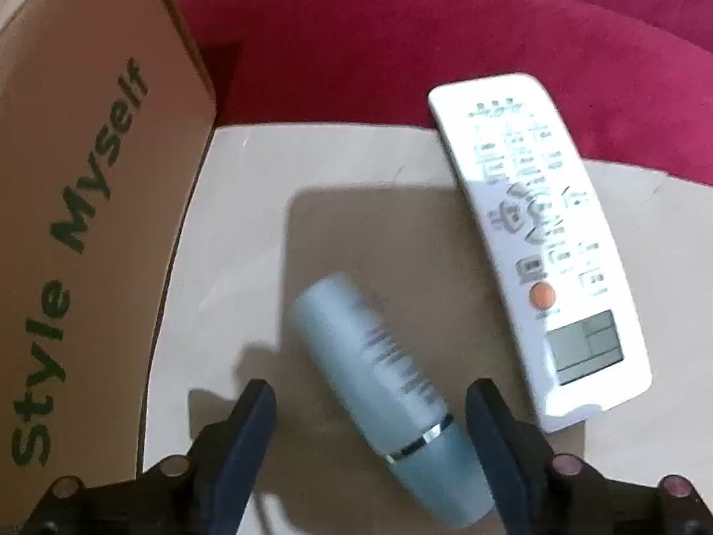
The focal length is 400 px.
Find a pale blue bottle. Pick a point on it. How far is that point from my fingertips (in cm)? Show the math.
Where the fingertips would meet: at (376, 393), depth ≈ 12.9 cm
Pale blue bottle: at (381, 385), depth ≈ 10.8 cm
Ahead = object depth − fingertip depth = 10.8 − 12.9 = -2.1 cm
Right of the fingertips ≈ 0.1 cm
Down from the fingertips ≈ -0.8 cm
Distance = √(ahead² + right² + down²) = √((-2.1)² + 0.1² + (-0.8)²) = 2.2 cm
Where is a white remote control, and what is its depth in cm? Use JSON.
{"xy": [537, 248], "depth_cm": 12.4}
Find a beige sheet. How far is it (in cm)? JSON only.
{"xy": [674, 248], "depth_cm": 13.5}
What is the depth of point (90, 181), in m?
0.094
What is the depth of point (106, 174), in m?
0.101
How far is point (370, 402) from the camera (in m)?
0.108
